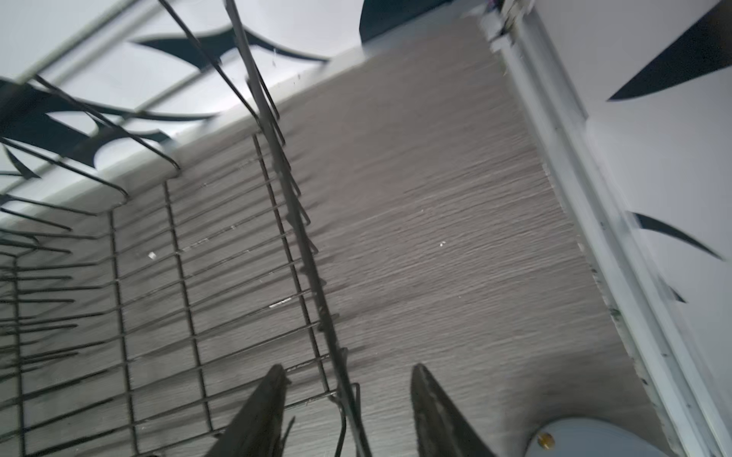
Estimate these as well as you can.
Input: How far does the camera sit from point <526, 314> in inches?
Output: 7.6 inches.
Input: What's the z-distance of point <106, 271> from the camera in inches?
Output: 11.6 inches.
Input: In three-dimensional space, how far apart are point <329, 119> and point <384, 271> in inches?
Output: 6.1 inches.
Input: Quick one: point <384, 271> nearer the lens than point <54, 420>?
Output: Yep.
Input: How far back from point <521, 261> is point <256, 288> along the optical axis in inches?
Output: 1.9 inches.
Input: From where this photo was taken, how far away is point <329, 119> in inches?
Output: 10.4 inches.
